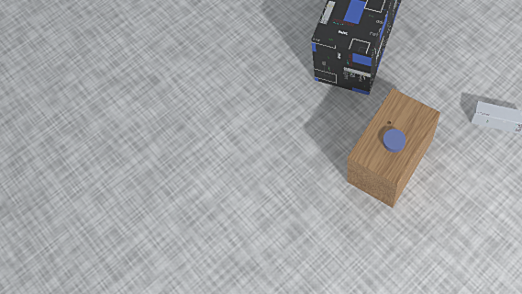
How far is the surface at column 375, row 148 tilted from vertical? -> 90°
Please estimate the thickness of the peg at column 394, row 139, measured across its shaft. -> 0.8 in
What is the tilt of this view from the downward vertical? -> 25°
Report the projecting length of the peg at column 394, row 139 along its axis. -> 0.3 in
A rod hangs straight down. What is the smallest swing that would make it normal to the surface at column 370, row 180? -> 90°
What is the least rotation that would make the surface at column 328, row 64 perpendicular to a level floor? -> 0°
